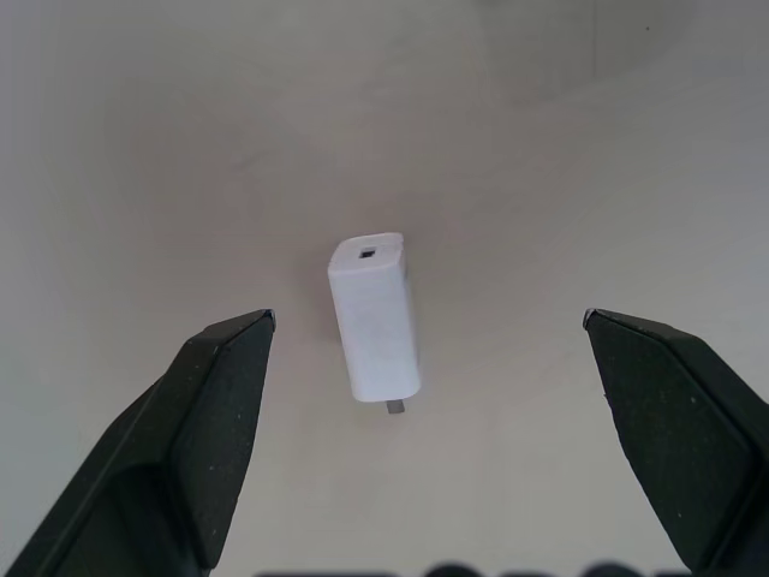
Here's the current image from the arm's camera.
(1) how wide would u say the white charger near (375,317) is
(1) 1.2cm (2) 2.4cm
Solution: 2
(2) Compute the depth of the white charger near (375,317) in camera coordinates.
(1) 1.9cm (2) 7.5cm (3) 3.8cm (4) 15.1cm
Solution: 4
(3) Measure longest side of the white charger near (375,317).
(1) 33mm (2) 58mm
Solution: 2
